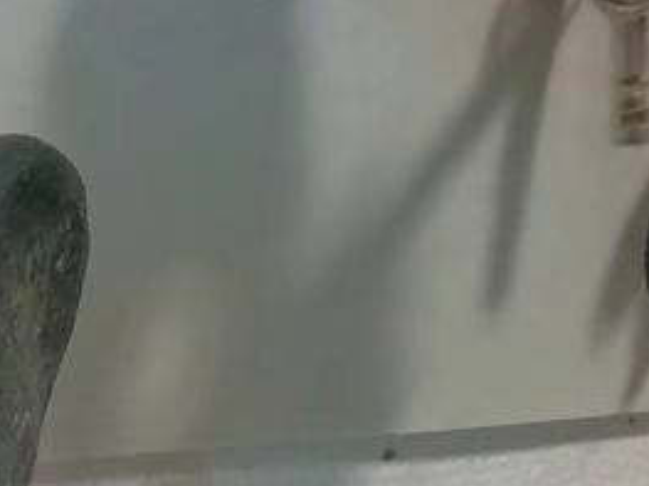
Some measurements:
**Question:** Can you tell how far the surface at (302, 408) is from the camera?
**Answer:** 10.7in

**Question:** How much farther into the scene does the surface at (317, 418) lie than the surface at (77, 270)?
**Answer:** 6.8in

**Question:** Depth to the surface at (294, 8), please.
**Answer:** 8.9in

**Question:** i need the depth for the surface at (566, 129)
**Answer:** 10.5in

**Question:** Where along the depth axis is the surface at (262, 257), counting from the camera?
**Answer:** 9.8in

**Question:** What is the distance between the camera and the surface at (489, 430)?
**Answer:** 11.8in

